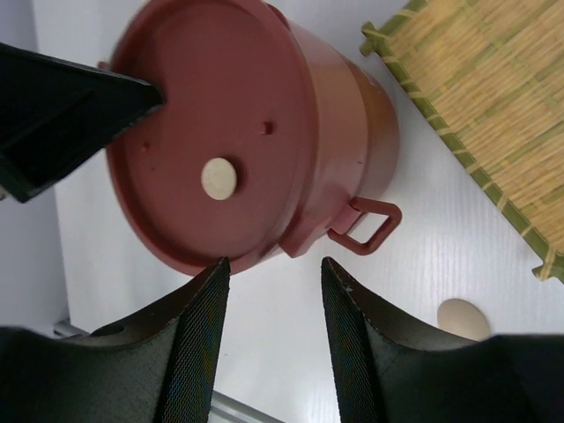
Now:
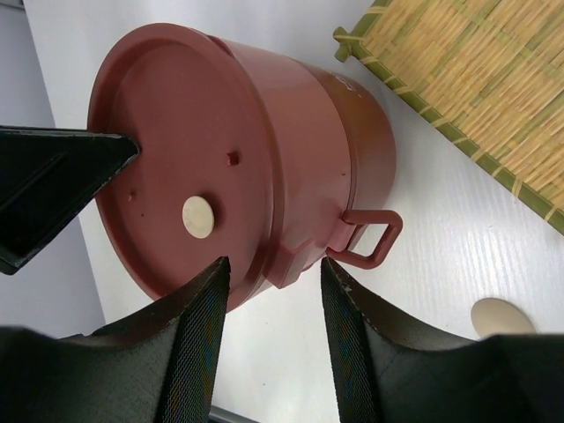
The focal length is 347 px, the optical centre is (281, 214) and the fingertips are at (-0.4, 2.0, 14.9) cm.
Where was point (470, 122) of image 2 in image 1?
[471, 136]
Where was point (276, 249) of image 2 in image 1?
[297, 221]
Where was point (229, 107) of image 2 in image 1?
[274, 78]
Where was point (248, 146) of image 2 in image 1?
[286, 119]
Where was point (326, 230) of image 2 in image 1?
[335, 212]
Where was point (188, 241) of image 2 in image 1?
[203, 202]
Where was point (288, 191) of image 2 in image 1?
[319, 170]
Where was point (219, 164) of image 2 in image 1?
[251, 131]
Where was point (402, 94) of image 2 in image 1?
[415, 98]
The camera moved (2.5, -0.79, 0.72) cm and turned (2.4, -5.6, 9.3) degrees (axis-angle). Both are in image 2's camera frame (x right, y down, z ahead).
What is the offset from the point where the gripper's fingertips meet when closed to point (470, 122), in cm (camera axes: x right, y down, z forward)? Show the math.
In image 1: (471, 136)
Lens distortion: small
With the camera's turn undone = (471, 136) rotated by (-2.4, 5.6, -9.3) degrees = (500, 113)
Shift in x = 500 - 470 = 30 px
Pixels from centre = 500 - 281 = 219 px
Depth = (focal length * move right - pixels from centre * move ahead) / shift = (347 * 2.5 - 219 * 0.72) / 30 = (867.5 - 157.68) / 30 = 709.82 / 30 = 23.7 cm
Right of the camera = (x - centre x) * depth / focal length = (470 - 281) * 23.7 / 347 = 12.9 cm
Down from the camera = (y - centre y) * depth / focal length = (122 - 214) * 23.7 / 347 = -6.3 cm
Offset = (right, down, depth) - fingertips = (12.9, -6.3, 23.7) - (-0.4, 2.0, 14.9) = (13.3, -8.3, 8.8) cm
Is that point where the fingertips would close? no
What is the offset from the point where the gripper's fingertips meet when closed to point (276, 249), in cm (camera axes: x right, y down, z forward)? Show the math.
In image 1: (297, 221)
Lens distortion: small
With the camera's turn undone = (297, 221) rotated by (-2.4, 5.6, -9.3) degrees = (333, 230)
Shift in x = 333 - 276 = 57 px
Pixels from centre = 333 - 281 = 52 px
Depth = (focal length * move right - pixels from centre * move ahead) / shift = (347 * 2.5 - 52 * 0.72) / 57 = (867.5 - 37.44) / 57 = 830.06 / 57 = 14.6 cm
Right of the camera = (x - centre x) * depth / focal length = (276 - 281) * 14.6 / 347 = -0.2 cm
Down from the camera = (y - centre y) * depth / focal length = (249 - 214) * 14.6 / 347 = 1.5 cm
Offset = (right, down, depth) - fingertips = (-0.2, 1.5, 14.6) - (-0.4, 2.0, 14.9) = (0.2, -0.5, -0.3) cm
Is that point where the fingertips would close? yes
